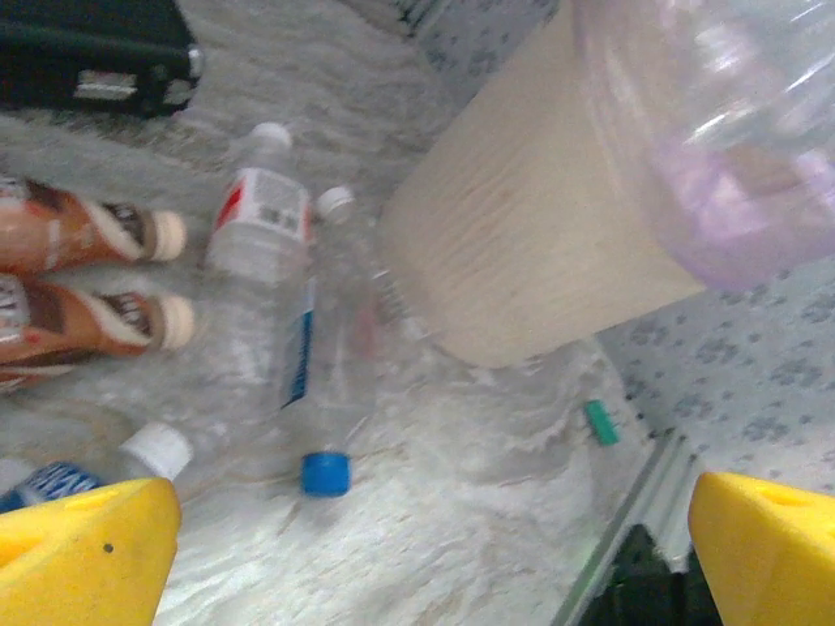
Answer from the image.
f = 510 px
If I add a logo on one half, which half keeps it off the part of the black case near (102, 55), right or left?
right
From the wrist camera's view, which side of the blue Pocari Sweat label near (61, 479) faces away from the gripper: left or right?
left
